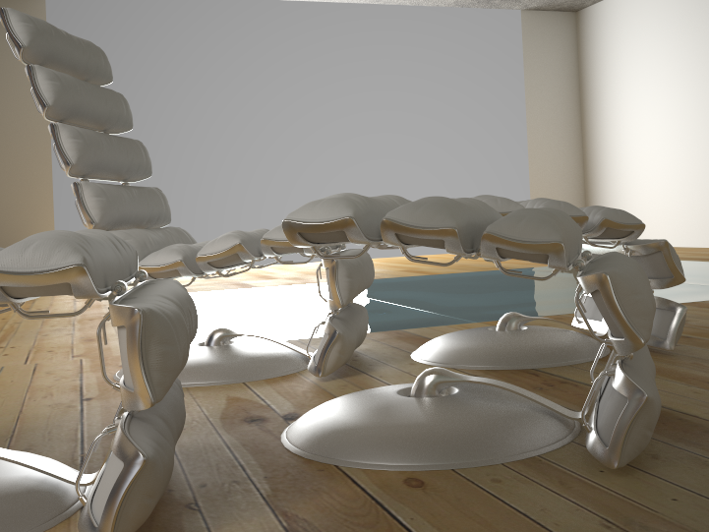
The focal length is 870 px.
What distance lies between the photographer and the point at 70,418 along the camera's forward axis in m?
1.90

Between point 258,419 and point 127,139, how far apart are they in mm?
1126

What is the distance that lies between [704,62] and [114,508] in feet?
23.5

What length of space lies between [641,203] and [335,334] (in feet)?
21.8

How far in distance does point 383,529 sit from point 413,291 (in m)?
3.41

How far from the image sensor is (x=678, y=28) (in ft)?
24.4

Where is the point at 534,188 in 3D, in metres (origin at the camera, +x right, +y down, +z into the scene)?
(1.84, -0.79, 8.84)

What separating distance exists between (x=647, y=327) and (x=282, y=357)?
4.11 feet

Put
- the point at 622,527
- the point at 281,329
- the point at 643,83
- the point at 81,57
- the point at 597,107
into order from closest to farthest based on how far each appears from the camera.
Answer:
the point at 622,527 < the point at 81,57 < the point at 281,329 < the point at 643,83 < the point at 597,107

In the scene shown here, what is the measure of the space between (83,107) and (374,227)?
1215 millimetres

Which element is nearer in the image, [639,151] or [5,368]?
[5,368]

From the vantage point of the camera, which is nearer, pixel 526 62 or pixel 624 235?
pixel 624 235

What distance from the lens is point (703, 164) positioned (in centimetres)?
727

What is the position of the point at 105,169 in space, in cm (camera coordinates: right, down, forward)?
(-68, -26, 238)

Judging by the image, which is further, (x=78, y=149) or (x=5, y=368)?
(x=5, y=368)

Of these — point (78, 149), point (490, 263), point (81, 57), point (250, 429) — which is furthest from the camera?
point (490, 263)

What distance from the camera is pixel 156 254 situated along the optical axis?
7.20 feet

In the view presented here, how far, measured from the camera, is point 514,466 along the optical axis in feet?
4.47

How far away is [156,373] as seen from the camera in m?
1.08

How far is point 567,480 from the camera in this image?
4.20ft

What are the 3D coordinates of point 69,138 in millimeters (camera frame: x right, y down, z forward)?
(-714, -321, 2192)

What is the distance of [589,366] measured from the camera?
85.3 inches

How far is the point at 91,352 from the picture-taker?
288 centimetres
